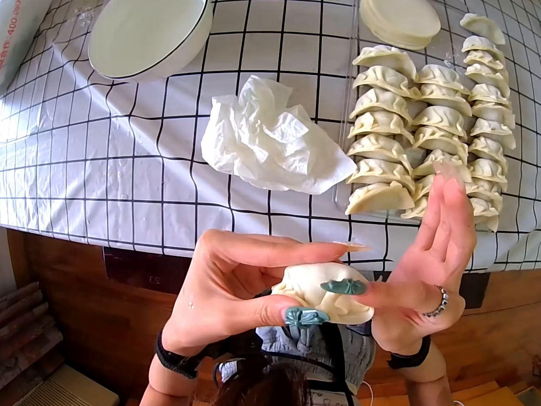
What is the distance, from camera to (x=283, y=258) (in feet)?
0.455

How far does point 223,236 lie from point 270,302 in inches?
1.92

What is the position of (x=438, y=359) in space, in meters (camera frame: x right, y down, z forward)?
(0.223, 0.207, 0.257)

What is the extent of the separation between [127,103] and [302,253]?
0.251 m

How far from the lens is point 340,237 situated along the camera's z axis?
247 mm

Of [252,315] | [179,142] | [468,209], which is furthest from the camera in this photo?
[179,142]

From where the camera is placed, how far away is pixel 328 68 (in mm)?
234

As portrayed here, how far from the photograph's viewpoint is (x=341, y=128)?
240 mm

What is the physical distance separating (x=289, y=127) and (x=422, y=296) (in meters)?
0.160

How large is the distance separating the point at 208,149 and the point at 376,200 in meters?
0.154

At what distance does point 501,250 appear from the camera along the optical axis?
0.738 ft

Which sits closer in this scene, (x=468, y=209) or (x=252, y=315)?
(x=468, y=209)

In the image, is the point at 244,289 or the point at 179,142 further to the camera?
the point at 179,142

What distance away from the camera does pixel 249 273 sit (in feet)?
0.566

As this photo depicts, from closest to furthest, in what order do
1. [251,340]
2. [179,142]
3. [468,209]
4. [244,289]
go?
[468,209], [244,289], [251,340], [179,142]

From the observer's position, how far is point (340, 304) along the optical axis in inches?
4.72

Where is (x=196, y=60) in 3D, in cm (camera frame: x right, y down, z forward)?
(-7.9, -15.0, 24.4)

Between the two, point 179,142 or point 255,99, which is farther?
point 179,142

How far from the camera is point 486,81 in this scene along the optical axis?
8.00 inches

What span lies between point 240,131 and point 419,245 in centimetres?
16.4

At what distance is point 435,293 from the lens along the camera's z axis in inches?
4.52

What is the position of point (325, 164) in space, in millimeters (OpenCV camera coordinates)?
(49, -34, 232)

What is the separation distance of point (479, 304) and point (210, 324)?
0.721m
